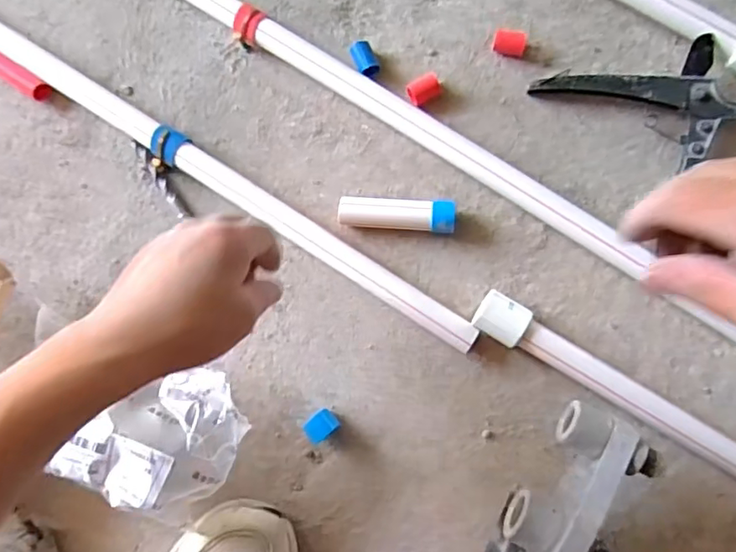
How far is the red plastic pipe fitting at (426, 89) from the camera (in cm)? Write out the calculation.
Opposite edges: (408, 98), (440, 82)
Real size ≈ 3.2 cm
Apparent size = √((440 − 408)² + (98 − 82)²) = 36 px
Focal length ≈ 570 px
Depth = focal length × real size / apparent size = 570 × 3.2 / 36 = 50.7 cm
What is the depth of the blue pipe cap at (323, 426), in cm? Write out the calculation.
Opposite edges: (306, 437), (336, 415)
Real size ≈ 3.2 cm
Apparent size = √((336 − 306)² + (437 − 415)²) = 37 px
Depth = focal length × real size / apparent size = 570 × 3.2 / 37 = 49.3 cm
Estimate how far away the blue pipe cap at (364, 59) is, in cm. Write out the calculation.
Opposite edges: (355, 41), (373, 76)
Real size ≈ 3.6 cm
Apparent size = √((373 − 355)² + (76 − 41)²) = 39 px
Depth = focal length × real size / apparent size = 570 × 3.6 / 39 = 52.6 cm
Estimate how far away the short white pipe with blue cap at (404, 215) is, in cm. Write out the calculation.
Opposite edges: (337, 212), (455, 217)
Real size ≈ 10.5 cm
Apparent size = √((455 − 337)² + (217 − 212)²) = 118 px
Depth = focal length × real size / apparent size = 570 × 10.5 / 118 = 50.7 cm
